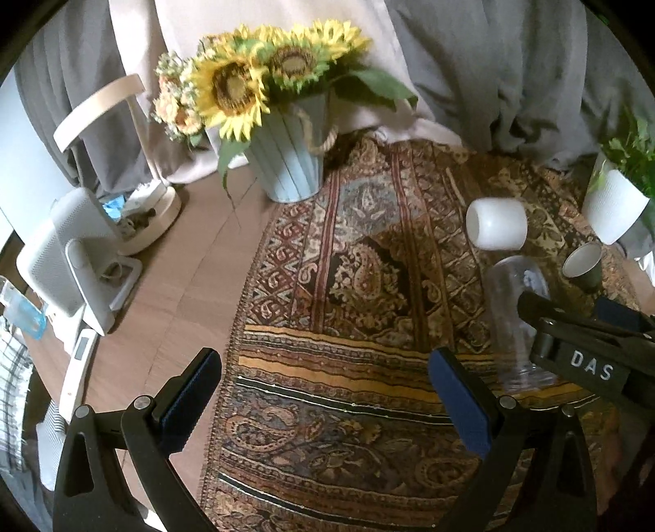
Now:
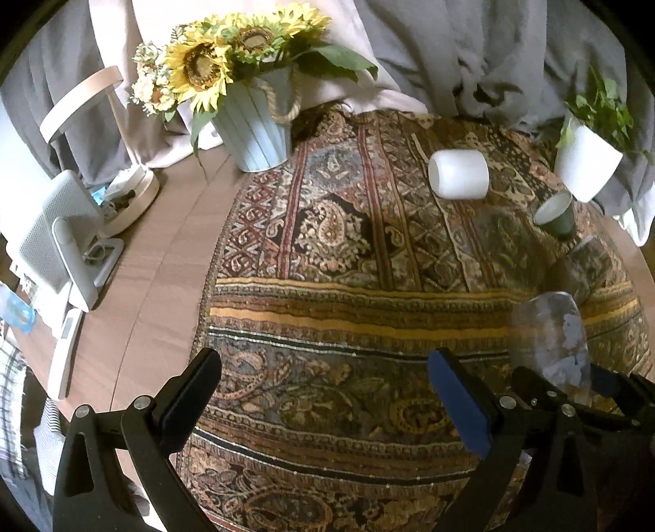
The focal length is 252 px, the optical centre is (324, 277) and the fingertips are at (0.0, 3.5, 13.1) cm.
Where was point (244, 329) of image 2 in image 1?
[275, 383]
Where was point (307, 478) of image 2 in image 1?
[332, 525]
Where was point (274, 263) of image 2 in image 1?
[307, 314]
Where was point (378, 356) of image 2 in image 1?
[408, 418]
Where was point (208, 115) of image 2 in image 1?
[240, 145]
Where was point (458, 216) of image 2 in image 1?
[492, 268]
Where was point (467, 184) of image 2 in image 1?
[505, 236]
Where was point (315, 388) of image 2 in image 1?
[346, 447]
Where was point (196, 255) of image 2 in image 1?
[222, 293]
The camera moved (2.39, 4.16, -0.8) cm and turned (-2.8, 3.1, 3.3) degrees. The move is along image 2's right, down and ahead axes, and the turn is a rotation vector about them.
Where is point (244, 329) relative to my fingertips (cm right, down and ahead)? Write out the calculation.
In image 1: (275, 383)
Lens distortion: too large to triangulate
Depth by eye ~ 22.6 cm
Right of the camera ~ -7.5 cm
Down from the camera ~ 4.9 cm
From the fingertips = (right, down, depth) - fingertips = (-7.5, 4.9, 22.6) - (0.0, 3.5, 13.1) = (-7.5, 1.4, 9.5) cm
If I closed now, would that point be between the fingertips? no
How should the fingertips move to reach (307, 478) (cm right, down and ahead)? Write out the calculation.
In image 1: (332, 525)
Lens distortion: too large to triangulate
Depth by eye ~ 14.9 cm
Right of the camera ~ -1.3 cm
Down from the camera ~ 15.5 cm
From the fingertips = (right, down, depth) - fingertips = (-1.3, 15.5, 14.9) - (0.0, 3.5, 13.1) = (-1.3, 12.0, 1.8) cm
If I closed now, would that point be between the fingertips? no
